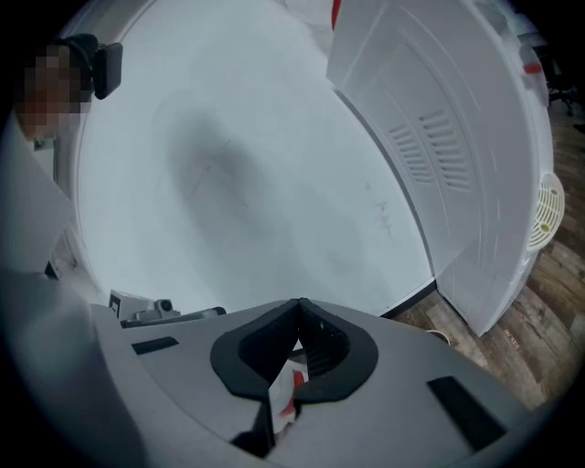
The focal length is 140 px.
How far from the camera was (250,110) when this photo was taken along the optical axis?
9.56 inches

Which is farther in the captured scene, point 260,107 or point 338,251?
point 338,251

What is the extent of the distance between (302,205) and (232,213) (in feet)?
0.59

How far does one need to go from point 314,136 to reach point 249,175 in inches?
6.84

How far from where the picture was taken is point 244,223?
1.148 ft

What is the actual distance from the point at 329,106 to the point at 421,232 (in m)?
0.41

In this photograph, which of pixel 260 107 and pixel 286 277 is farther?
pixel 286 277

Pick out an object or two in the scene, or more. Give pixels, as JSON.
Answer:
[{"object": "white vented panel", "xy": [457, 137]}]

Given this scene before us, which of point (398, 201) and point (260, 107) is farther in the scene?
point (398, 201)

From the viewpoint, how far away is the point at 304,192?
0.32 metres

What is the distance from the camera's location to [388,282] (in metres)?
0.42

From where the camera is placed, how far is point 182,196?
0.32 meters

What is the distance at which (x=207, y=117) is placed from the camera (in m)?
0.24

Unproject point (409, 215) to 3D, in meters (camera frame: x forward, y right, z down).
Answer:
(0.317, 0.313, -0.047)

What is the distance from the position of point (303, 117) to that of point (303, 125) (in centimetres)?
1.9

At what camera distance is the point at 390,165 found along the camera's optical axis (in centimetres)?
25.4

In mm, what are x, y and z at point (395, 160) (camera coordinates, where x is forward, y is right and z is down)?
(225, 201, -145)

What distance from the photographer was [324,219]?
341 mm
